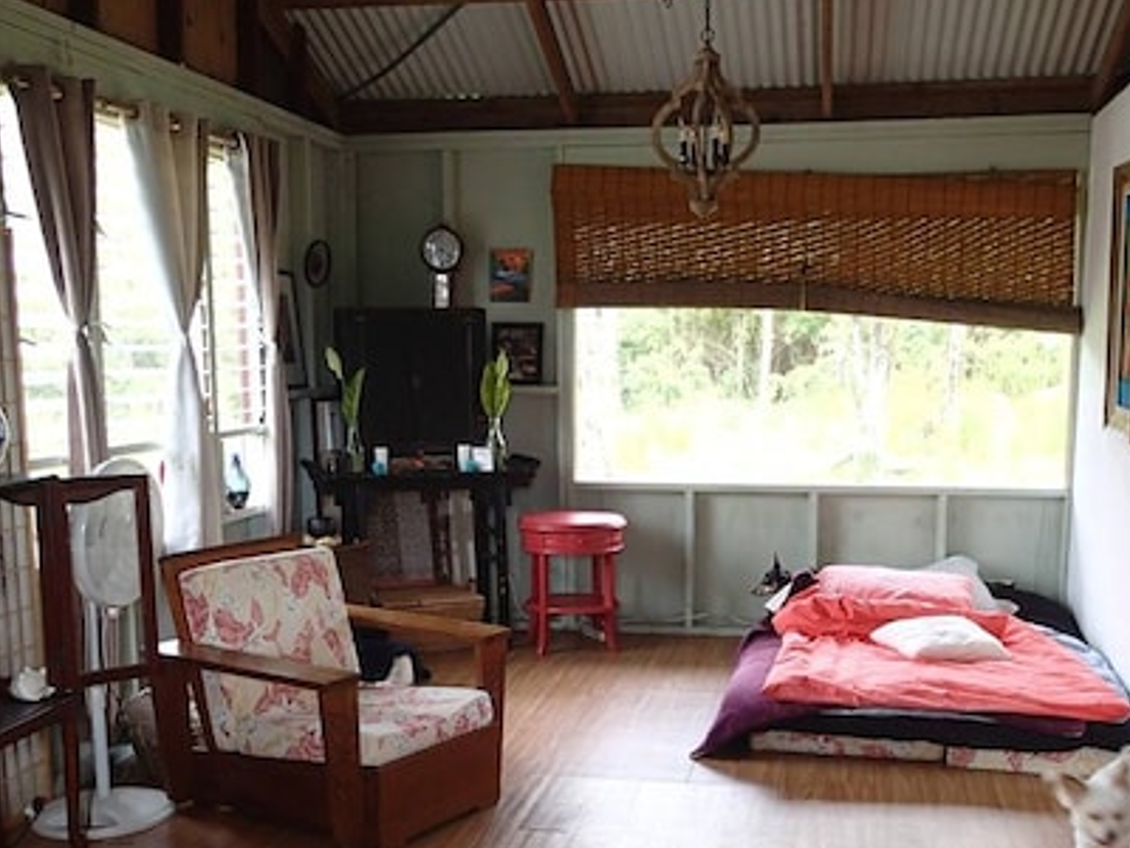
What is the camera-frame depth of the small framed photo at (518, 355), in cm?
719.5
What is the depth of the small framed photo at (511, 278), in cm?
716.0
